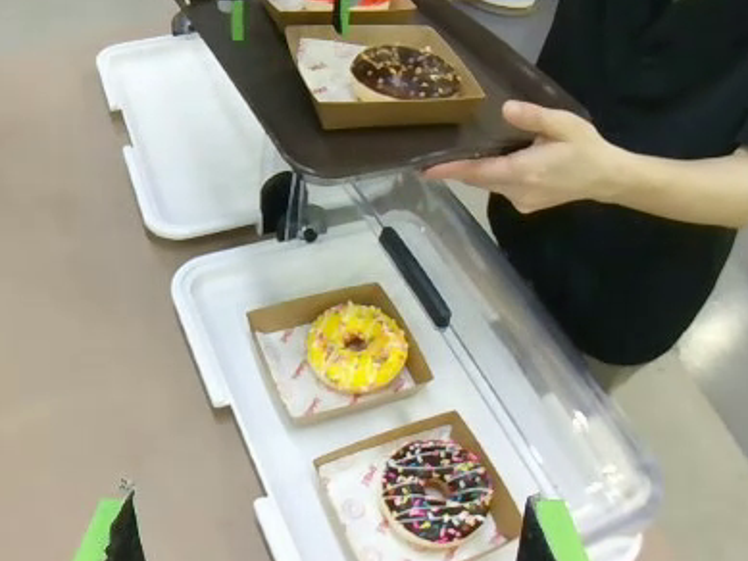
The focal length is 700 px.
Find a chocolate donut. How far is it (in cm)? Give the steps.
Location: (439, 465)
Edges: (381, 494), (493, 494)
Size in the image = 493 - 381 = 112 px
Real size ~ 9.3 cm
Distance = focal length * real size / size in the image = 700 * 9.3 / 112 = 58.1 cm
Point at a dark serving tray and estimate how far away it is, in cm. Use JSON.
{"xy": [260, 66], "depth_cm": 58.4}
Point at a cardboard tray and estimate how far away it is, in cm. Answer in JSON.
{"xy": [299, 312], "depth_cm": 68.3}
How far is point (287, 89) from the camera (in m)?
0.559
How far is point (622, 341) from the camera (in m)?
0.796
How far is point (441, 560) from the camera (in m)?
0.528
